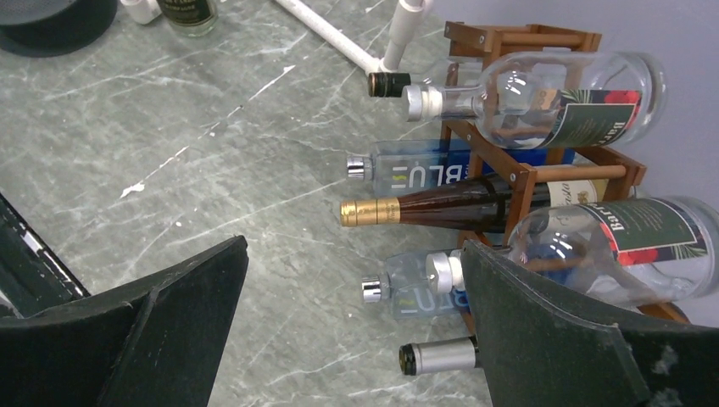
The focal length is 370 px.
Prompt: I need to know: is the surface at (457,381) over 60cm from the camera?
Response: no

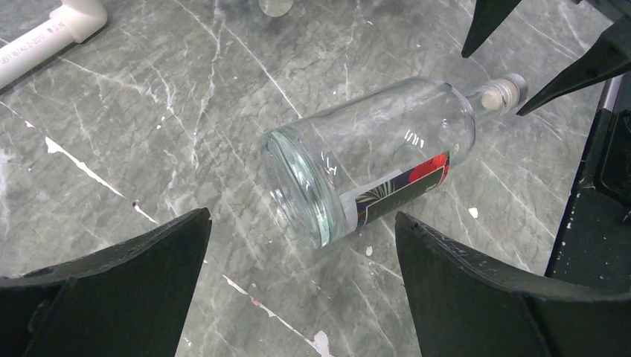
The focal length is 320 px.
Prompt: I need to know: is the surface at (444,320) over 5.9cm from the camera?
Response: yes

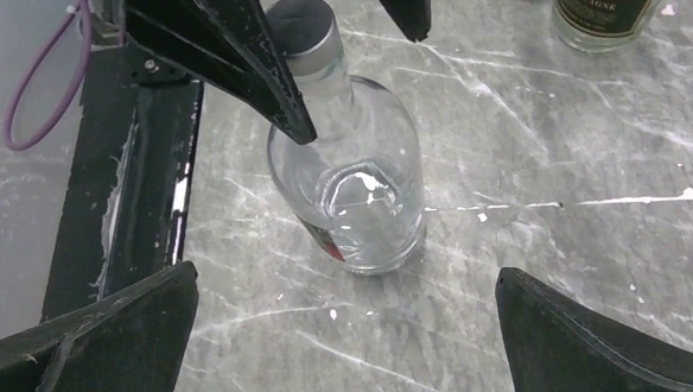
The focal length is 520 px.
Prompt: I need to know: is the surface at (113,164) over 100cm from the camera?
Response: no

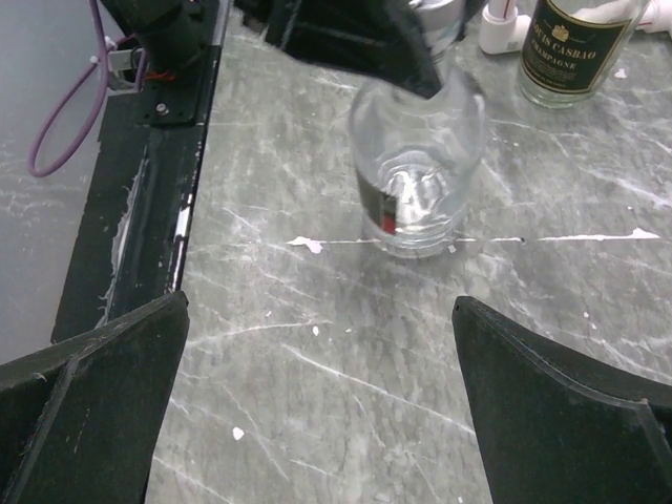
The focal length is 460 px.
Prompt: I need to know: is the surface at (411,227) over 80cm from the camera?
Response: no

